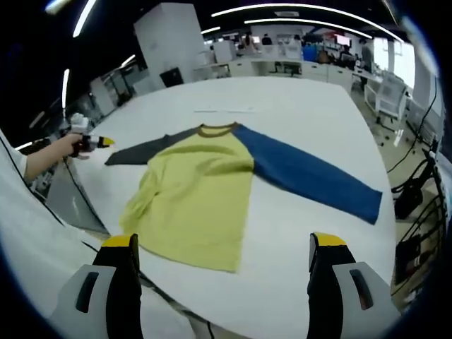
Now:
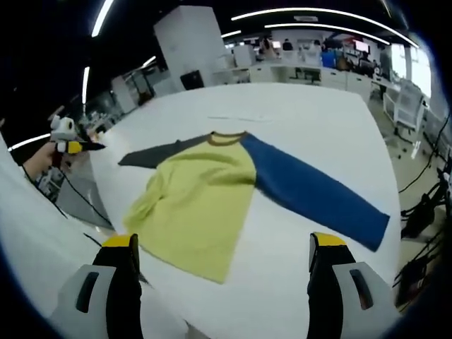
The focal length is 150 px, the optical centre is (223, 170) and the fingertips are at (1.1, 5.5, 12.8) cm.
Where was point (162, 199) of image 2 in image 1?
[157, 195]
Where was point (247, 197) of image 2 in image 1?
[247, 184]
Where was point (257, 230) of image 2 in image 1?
[262, 215]
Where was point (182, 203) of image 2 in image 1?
[179, 197]
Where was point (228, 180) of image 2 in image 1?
[225, 169]
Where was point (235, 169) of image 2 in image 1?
[231, 158]
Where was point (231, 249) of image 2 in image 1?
[238, 238]
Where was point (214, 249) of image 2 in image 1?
[220, 240]
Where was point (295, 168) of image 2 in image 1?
[290, 154]
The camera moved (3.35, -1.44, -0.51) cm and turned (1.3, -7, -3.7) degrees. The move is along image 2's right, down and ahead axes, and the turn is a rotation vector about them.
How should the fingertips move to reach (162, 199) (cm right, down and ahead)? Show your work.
In image 1: (157, 195)
Lens distortion: small
Without the rotation = (157, 195) rotated by (-1.3, 7, 3.7) degrees = (176, 194)
Disparity in x = 176 - 162 = 14 px
Pixels from centre = 176 - 223 = -47 px
Depth = (focal length × move right - pixels from centre × move ahead) / disparity = (150 × 3.35 - (-47) × (-0.51)) / 14 = (502.5 - 23.97) / 14 = 478.53 / 14 = 34.2 cm
Right of the camera ≈ -15.1 cm
Down from the camera ≈ 7.2 cm
Offset = (right, down, depth) - fingertips = (-15.1, 7.2, 34.2) - (1.1, 5.5, 12.8) = (-16.2, 1.7, 21.4) cm
If I closed now, would that point be between the fingertips? no
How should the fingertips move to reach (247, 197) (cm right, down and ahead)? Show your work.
In image 1: (247, 184)
Lens distortion: small
Without the rotation = (247, 184) rotated by (-1.3, 7, 3.7) degrees = (265, 190)
Disparity in x = 265 - 247 = 18 px
Pixels from centre = 265 - 223 = 42 px
Depth = (focal length × move right - pixels from centre × move ahead) / disparity = (150 × 3.35 - 42 × (-0.51)) / 18 = (502.5 - (-21.42)) / 18 = 523.92 / 18 = 29.1 cm
Right of the camera ≈ 4.7 cm
Down from the camera ≈ 5.4 cm
Offset = (right, down, depth) - fingertips = (4.7, 5.4, 29.1) - (1.1, 5.5, 12.8) = (3.6, -0.1, 16.3) cm
If I closed now, would that point be between the fingertips? no
